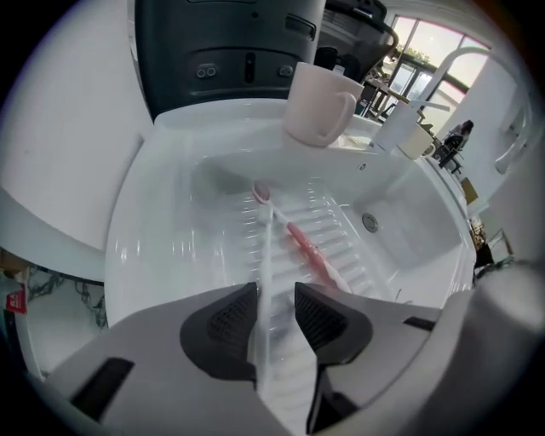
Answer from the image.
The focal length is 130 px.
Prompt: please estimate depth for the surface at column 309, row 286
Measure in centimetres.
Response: roughly 9.2 centimetres

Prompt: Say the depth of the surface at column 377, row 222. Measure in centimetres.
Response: roughly 33.1 centimetres

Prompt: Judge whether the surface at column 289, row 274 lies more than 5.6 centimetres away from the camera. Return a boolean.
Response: true

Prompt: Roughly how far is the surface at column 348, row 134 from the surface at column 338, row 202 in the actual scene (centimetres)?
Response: roughly 15.1 centimetres

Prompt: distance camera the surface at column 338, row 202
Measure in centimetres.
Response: roughly 28.6 centimetres

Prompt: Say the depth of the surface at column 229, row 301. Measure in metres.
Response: roughly 0.067 metres

